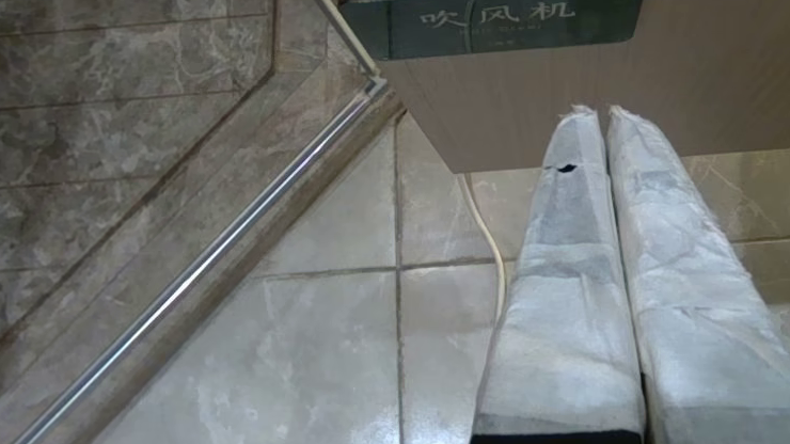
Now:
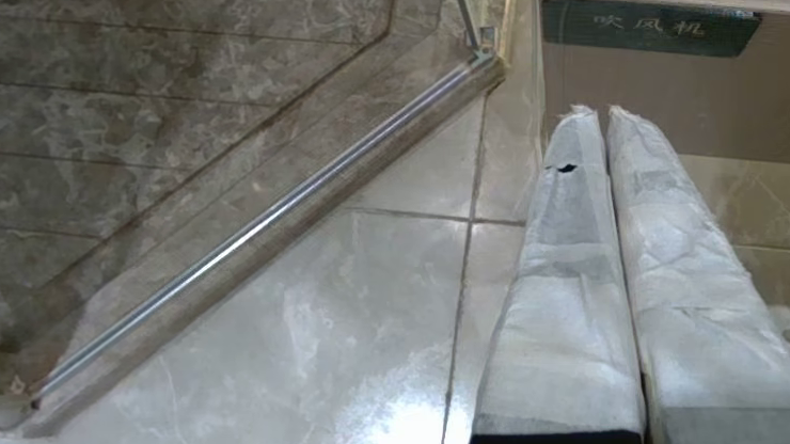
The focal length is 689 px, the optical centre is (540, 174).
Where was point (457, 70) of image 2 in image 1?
[355, 102]
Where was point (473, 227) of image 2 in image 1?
[402, 276]
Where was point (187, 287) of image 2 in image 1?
[76, 404]
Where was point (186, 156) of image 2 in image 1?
[58, 250]
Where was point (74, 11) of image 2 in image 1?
out of view
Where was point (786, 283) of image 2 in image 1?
[760, 277]
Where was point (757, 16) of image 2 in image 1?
out of view
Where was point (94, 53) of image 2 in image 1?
out of view
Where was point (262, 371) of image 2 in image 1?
out of view
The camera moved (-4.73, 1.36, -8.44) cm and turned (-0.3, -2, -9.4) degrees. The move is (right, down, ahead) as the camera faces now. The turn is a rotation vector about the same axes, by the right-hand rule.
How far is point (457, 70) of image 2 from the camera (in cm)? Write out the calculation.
In image 1: (355, 102)
Lens distortion: small
Corrected for the turn = (355, 102) rotated by (0.3, 2, 9.4) degrees = (395, 72)
Parallax in x = 395 - 457 = -62 px
Pixels from centre = 395 - 540 = -145 px
Depth = (focal length · move right - pixels from centre · move ahead) / parallax = (689 · (-4.73) - (-145) · (-8.44)) / (-62) = (-3258.97 - 1223.8) / (-62) = -4482.77 / (-62) = 72.3 cm
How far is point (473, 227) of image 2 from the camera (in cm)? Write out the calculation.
In image 1: (402, 276)
Lens distortion: small
Corrected for the turn = (402, 276) rotated by (0.3, 2, 9.4) degrees = (412, 250)
Parallax in x = 412 - 473 = -61 px
Pixels from centre = 412 - 540 = -128 px
Depth = (focal length · move right - pixels from centre · move ahead) / parallax = (689 · (-4.73) - (-128) · (-8.44)) / (-61) = (-3258.97 - 1080.32) / (-61) = -4339.29 / (-61) = 71.1 cm
